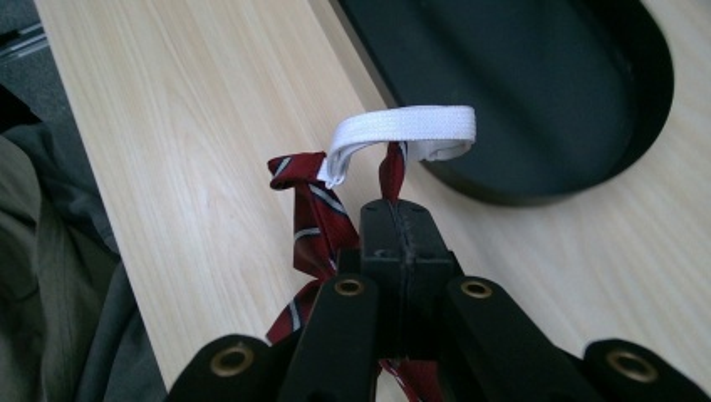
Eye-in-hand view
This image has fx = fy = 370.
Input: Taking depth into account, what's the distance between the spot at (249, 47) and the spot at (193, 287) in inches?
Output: 6.8
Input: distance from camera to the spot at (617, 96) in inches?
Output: 9.1
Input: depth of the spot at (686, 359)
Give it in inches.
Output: 7.7
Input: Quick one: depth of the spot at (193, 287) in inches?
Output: 8.9
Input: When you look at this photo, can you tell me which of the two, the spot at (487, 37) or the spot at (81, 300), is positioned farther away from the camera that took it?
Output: spot at (81, 300)
